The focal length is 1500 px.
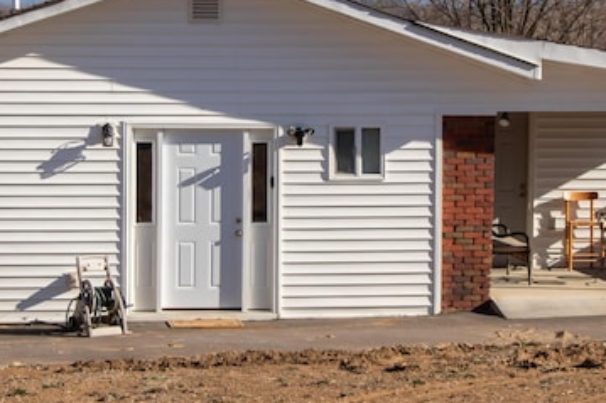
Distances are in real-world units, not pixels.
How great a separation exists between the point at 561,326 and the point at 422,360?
341 centimetres

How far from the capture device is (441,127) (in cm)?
1730

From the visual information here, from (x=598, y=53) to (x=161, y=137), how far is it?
5.14m

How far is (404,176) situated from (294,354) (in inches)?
138

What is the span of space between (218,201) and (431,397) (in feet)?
20.1

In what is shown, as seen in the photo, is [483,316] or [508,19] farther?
[508,19]

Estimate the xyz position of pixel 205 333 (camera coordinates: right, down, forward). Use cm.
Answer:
(-107, 144, 1651)

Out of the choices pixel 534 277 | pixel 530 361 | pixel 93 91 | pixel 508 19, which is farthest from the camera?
pixel 508 19

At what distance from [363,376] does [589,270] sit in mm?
8815

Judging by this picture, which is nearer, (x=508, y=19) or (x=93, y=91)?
(x=93, y=91)

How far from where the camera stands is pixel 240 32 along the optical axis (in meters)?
17.0

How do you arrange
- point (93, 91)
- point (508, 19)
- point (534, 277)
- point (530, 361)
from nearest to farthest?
point (530, 361), point (93, 91), point (534, 277), point (508, 19)

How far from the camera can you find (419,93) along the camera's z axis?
17.2 meters

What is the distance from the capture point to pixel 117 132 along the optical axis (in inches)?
669

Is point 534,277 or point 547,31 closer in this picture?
point 534,277

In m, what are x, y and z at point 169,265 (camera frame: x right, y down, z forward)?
(-1.53, 0.74, 17.33)

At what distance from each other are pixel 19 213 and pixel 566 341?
245 inches

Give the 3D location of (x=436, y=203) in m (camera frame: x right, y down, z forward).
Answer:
(1.55, 0.02, 17.39)

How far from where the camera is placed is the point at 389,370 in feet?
43.7

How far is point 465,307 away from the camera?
1765cm

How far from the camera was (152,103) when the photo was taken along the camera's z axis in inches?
669

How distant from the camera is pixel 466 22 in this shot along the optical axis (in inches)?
1465

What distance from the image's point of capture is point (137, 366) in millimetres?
13953
